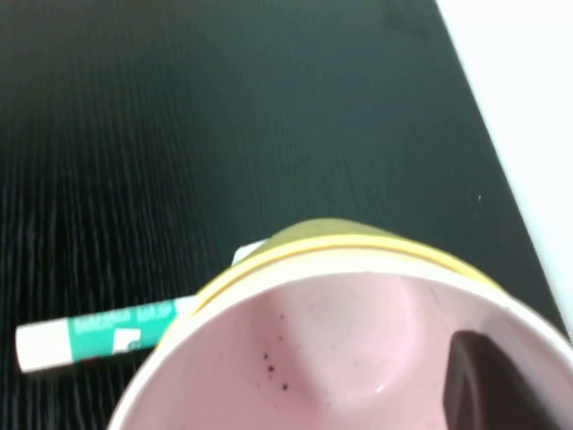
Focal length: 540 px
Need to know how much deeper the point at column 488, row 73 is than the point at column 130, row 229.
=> 124mm.
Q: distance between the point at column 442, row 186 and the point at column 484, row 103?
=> 92mm.
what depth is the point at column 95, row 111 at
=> 323mm.
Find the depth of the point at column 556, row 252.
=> 361mm.
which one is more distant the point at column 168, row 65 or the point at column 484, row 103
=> The point at column 484, row 103.
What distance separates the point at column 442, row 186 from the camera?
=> 364mm.
